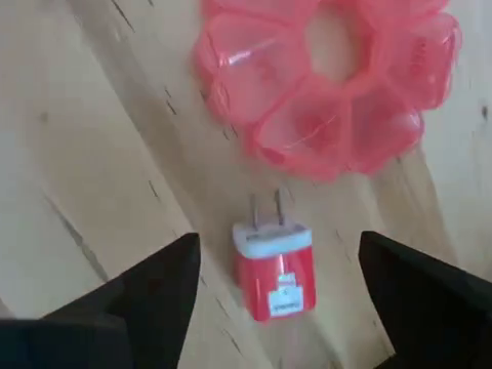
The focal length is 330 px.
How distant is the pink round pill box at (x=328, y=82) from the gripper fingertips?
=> 7.8 cm
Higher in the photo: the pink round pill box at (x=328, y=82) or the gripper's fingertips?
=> the pink round pill box at (x=328, y=82)
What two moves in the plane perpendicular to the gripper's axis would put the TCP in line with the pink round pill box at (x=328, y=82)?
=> right: 2.4 cm; up: 4.8 cm
